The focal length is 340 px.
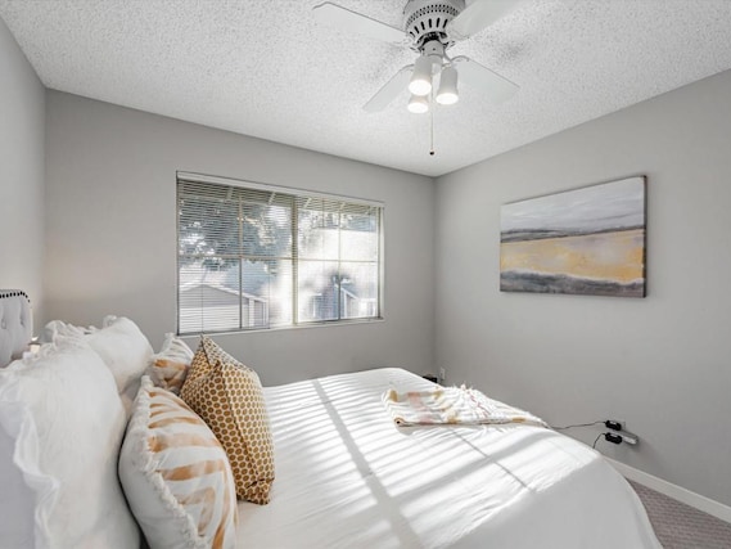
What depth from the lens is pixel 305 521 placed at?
104 centimetres

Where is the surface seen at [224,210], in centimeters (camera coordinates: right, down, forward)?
(-121, -55, 291)

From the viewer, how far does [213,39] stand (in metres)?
1.74

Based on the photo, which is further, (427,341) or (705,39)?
(427,341)

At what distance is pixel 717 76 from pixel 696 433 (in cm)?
216

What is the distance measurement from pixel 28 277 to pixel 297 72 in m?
1.94

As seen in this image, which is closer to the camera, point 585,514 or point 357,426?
point 585,514

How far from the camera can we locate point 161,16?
160 cm

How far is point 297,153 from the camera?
10.4 ft

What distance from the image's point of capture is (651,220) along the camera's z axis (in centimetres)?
228

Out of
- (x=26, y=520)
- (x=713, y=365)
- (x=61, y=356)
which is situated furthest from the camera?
(x=713, y=365)

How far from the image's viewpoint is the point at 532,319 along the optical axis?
300cm

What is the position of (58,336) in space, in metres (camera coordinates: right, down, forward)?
(-1.05, 0.21, 1.17)

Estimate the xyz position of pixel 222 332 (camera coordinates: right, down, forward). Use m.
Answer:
(-1.19, 0.48, 2.84)

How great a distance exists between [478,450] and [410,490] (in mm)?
405

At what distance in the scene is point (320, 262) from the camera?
342 cm

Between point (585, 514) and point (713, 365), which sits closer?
point (585, 514)

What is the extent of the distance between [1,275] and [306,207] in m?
2.14

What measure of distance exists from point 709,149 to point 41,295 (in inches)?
167

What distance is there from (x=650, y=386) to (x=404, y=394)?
1718 millimetres

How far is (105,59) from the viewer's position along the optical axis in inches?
75.4

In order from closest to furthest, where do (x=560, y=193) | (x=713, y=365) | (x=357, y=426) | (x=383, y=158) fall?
(x=357, y=426) < (x=713, y=365) < (x=560, y=193) < (x=383, y=158)

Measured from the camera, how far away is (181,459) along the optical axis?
844 millimetres
